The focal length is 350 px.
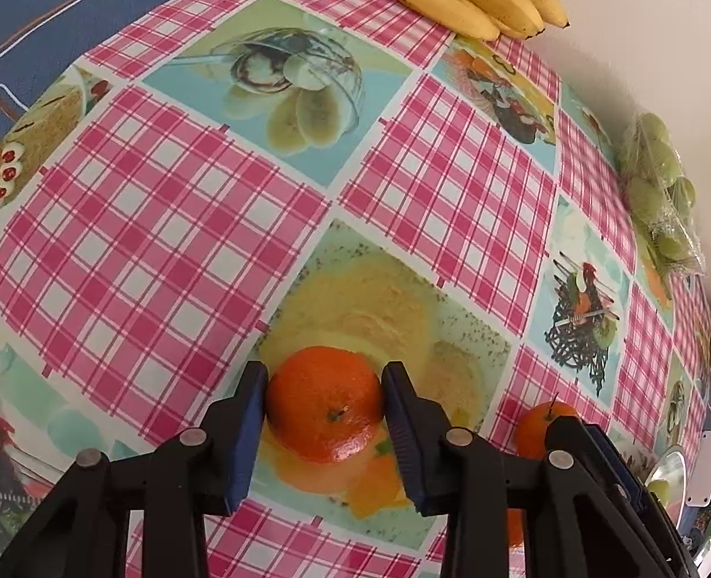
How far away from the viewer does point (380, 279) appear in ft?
0.506

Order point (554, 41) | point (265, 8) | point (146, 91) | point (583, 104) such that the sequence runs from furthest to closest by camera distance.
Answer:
point (583, 104), point (554, 41), point (265, 8), point (146, 91)

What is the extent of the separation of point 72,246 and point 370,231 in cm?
13.1

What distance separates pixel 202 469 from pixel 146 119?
15.1cm

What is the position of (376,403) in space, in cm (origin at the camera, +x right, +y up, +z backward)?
(0.7, -3.6, -10.8)

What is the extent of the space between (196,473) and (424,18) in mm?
327

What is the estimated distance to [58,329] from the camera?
0.100 m

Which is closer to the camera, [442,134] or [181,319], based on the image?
[181,319]

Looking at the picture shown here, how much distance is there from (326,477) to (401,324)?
0.239ft

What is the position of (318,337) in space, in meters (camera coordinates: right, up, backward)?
(-0.015, -0.019, -0.139)

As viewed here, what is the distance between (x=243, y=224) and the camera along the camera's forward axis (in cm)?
13.8

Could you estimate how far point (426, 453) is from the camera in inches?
2.94

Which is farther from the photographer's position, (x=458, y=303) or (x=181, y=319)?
(x=458, y=303)

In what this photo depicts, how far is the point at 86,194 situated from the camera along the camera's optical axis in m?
0.115

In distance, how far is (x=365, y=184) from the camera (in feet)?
0.534

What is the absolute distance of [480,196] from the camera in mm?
190

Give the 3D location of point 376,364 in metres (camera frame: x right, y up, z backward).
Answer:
(0.009, -0.031, -0.145)

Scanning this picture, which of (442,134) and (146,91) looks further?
(442,134)

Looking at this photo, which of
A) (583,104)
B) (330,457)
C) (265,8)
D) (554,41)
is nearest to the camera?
(330,457)

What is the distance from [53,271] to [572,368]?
0.927 feet

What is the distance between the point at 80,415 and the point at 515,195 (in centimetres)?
25.2

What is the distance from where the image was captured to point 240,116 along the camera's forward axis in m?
0.147

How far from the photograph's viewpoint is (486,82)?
226mm
